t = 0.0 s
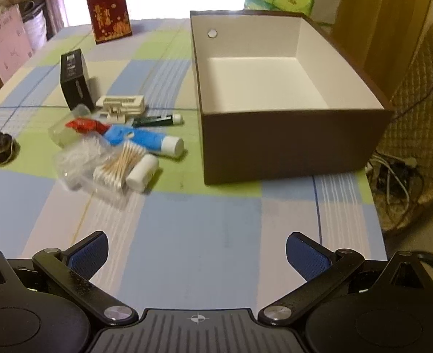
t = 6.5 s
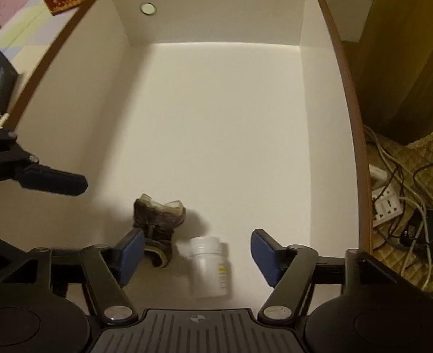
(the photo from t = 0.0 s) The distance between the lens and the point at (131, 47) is 60.1 cm.
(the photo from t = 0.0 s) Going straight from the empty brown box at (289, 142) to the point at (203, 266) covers 16.8 cm.
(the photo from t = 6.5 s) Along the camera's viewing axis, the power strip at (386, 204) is 50.8 cm out.
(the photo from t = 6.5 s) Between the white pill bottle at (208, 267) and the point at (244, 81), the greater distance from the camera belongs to the point at (244, 81).
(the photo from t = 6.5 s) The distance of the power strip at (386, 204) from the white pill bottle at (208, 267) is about 48.9 cm.
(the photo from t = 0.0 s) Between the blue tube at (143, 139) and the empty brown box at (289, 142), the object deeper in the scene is the blue tube.
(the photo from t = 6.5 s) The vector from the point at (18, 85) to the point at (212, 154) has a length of 36.9 cm.
